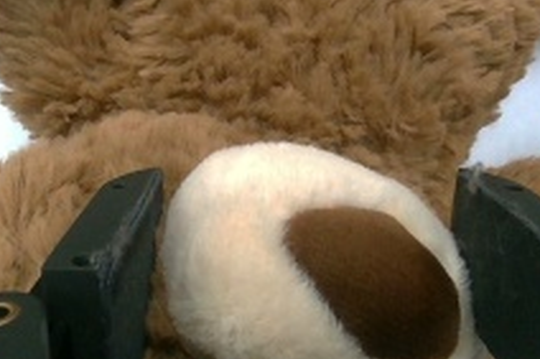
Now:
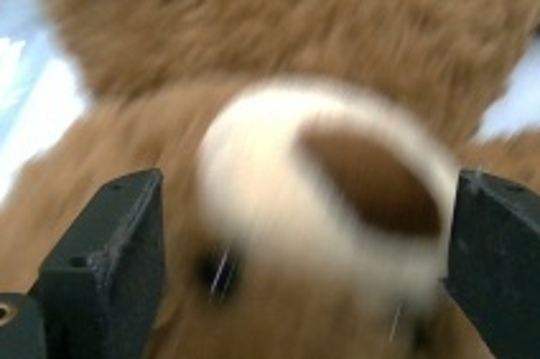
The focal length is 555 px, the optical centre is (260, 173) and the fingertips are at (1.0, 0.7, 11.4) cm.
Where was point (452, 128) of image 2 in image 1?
[450, 168]
